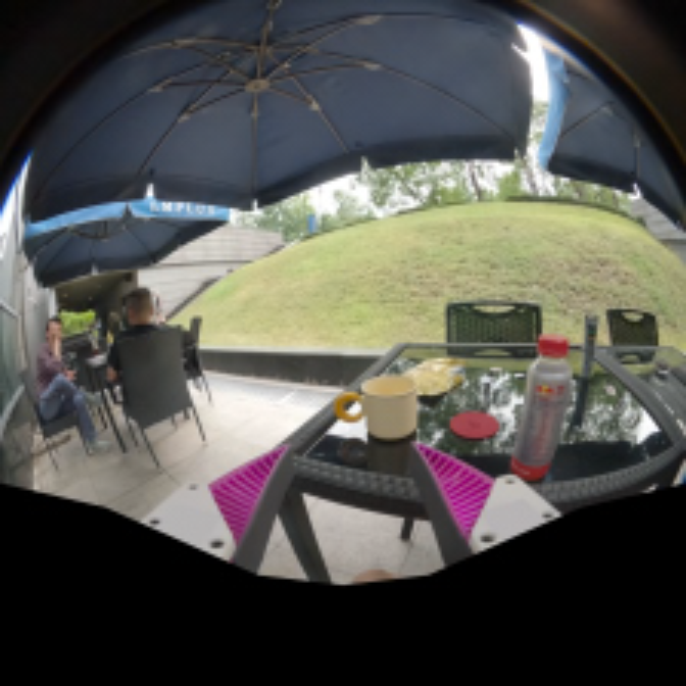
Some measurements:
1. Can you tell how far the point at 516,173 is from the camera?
~3.03 meters
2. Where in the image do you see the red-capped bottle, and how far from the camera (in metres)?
546,411, 0.22 meters
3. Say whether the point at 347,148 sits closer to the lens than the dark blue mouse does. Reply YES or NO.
There isn't a dark blue mouse in this view.
